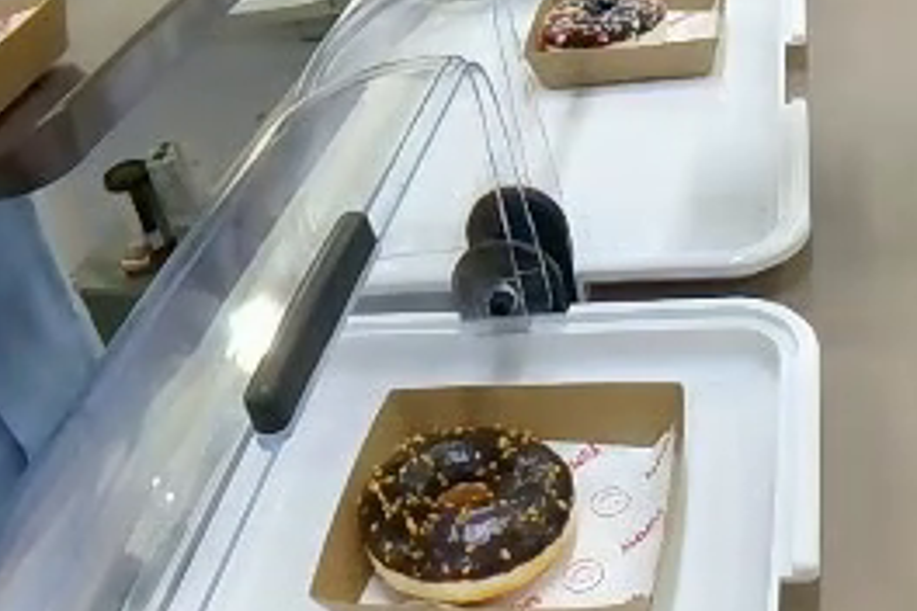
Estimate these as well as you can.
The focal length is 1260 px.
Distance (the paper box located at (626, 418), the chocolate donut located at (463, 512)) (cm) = 9.2
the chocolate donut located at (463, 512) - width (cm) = 9.0
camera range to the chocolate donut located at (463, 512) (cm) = 51.9
